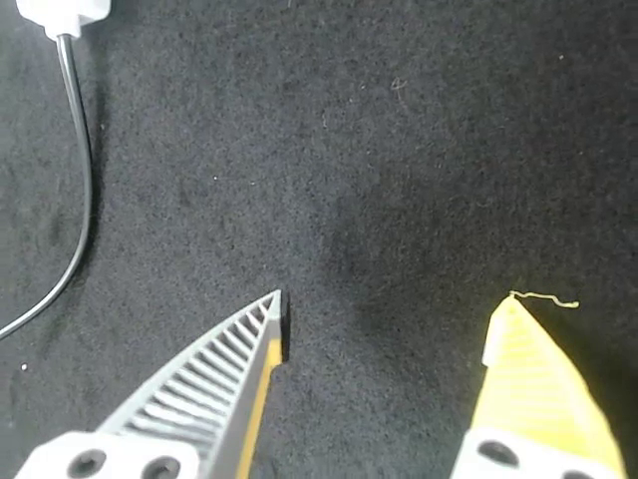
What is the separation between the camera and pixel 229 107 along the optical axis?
181 millimetres

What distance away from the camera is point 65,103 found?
8.84 inches

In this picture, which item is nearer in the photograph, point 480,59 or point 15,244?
point 480,59

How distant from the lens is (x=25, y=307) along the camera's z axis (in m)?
0.24

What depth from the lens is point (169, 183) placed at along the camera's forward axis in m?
0.20

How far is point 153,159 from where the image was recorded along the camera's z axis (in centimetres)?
19.8

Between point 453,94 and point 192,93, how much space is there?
10.6 cm

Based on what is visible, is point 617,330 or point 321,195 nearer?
point 617,330

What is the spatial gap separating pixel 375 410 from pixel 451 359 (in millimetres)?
32

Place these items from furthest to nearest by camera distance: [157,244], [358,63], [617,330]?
[157,244] > [358,63] > [617,330]

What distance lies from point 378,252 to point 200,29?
11.9 cm

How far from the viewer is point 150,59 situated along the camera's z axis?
198 millimetres

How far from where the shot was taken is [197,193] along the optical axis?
0.619ft

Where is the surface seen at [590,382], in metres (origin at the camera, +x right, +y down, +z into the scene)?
(0.079, 0.041, 0.131)

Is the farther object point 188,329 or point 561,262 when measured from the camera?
point 188,329

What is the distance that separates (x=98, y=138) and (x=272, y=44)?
0.10m

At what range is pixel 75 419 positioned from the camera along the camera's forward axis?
0.22 metres

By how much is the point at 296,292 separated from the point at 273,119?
0.07m

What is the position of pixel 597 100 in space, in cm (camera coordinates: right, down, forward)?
(8.0, -4.1, 12.9)

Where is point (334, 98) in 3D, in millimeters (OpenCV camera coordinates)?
(6, -52, 162)

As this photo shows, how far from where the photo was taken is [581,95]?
0.424ft

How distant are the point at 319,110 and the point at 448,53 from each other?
1.86 inches

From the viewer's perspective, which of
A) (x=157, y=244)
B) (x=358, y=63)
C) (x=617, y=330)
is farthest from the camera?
(x=157, y=244)
